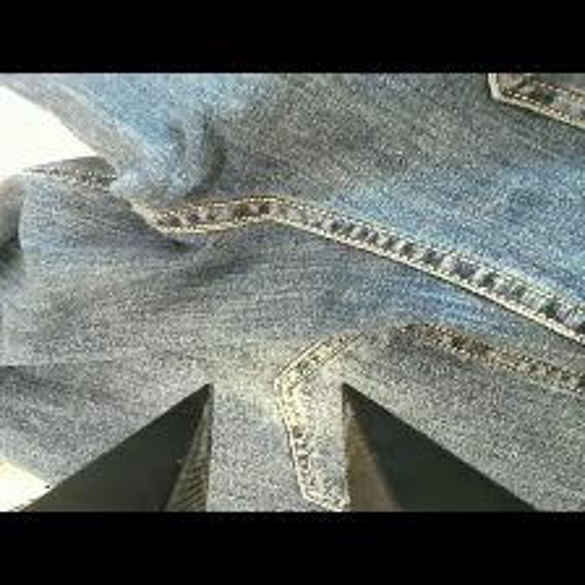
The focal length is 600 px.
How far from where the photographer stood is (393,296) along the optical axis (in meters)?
0.220

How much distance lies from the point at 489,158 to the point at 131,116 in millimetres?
139

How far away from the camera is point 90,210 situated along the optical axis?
11.00 inches

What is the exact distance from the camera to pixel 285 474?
0.982ft

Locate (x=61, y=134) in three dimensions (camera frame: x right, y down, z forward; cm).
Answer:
(-9.1, -9.0, 28.4)

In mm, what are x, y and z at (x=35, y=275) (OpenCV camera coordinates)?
(-103, -23, 280)

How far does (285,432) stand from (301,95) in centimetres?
15.5

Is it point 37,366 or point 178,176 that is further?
point 37,366

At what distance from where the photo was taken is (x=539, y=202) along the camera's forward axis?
0.673ft

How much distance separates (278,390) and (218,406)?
0.037 meters

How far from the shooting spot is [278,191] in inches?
9.34

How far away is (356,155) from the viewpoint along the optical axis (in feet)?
0.743

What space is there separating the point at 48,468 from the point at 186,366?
0.387 feet

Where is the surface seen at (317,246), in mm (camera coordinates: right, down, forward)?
(25, -31, 240)

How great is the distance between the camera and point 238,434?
30.5 centimetres

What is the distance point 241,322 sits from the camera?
266 mm

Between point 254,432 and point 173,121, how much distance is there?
6.01 inches

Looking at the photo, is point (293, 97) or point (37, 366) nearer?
point (293, 97)

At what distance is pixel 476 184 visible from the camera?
21.5cm

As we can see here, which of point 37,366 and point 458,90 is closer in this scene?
point 458,90

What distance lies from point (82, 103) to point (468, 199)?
0.162m
